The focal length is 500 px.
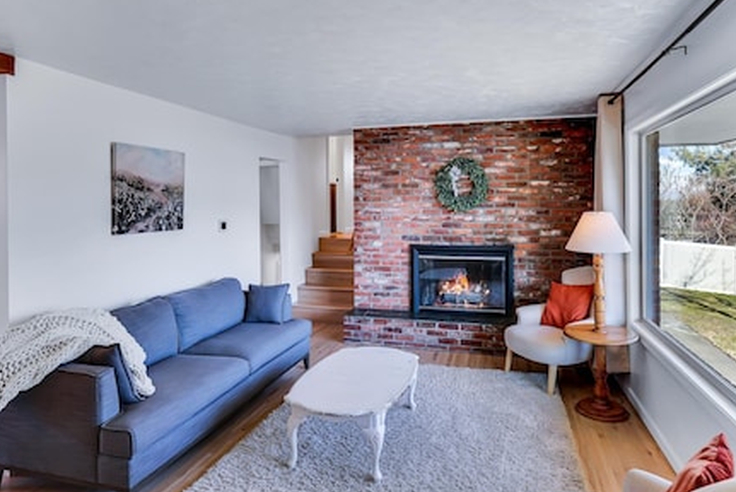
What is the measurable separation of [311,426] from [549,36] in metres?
2.69

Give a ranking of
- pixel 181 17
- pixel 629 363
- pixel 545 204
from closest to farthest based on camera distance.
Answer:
pixel 181 17 → pixel 629 363 → pixel 545 204

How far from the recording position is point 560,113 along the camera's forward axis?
4.65 metres

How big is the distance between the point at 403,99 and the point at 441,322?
90.9 inches

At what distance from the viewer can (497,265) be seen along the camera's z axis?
523 cm

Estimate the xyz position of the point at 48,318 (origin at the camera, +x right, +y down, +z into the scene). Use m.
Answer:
(-1.73, 0.38, 2.72)

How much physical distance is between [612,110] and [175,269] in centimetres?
368

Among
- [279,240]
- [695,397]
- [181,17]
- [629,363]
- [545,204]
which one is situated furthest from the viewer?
[279,240]

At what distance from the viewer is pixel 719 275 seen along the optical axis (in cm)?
246

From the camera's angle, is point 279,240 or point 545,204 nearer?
point 545,204

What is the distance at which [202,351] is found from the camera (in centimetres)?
361

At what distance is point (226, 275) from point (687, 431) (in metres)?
3.85

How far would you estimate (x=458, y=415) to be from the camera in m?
3.52

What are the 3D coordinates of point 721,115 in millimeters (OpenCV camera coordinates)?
(1681, -629, 2367)

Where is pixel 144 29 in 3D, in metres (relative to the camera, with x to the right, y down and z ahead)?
(-1.05, -1.02, 2.27)

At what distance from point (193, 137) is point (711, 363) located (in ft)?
13.1

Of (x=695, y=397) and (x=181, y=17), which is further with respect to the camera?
(x=695, y=397)

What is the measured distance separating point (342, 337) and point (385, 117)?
241 centimetres

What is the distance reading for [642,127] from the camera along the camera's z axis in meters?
3.31

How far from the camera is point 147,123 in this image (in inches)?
147

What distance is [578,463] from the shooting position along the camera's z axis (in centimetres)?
291

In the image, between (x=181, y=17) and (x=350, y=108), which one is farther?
(x=350, y=108)

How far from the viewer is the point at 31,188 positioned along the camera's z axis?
111 inches
